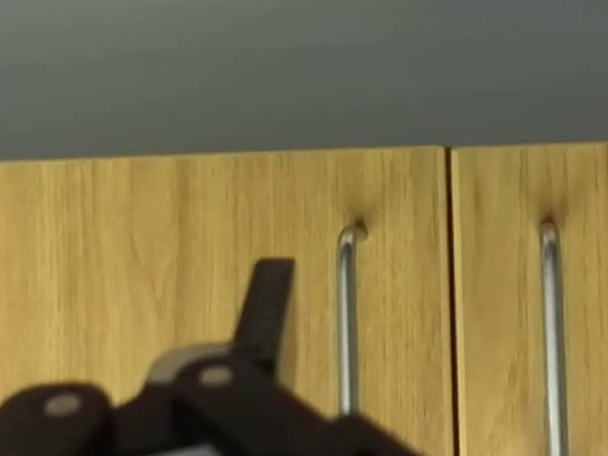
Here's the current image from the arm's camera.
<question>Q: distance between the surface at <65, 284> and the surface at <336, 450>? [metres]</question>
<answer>0.313 m</answer>
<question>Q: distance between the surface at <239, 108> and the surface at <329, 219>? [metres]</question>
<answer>0.403 m</answer>
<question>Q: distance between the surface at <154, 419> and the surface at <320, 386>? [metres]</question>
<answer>0.260 m</answer>
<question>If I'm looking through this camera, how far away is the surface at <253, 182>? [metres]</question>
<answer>0.374 m</answer>
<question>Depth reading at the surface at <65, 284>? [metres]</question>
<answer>0.388 m</answer>
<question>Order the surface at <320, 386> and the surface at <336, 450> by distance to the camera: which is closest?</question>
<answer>The surface at <336, 450></answer>
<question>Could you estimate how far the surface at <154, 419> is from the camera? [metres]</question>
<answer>0.117 m</answer>
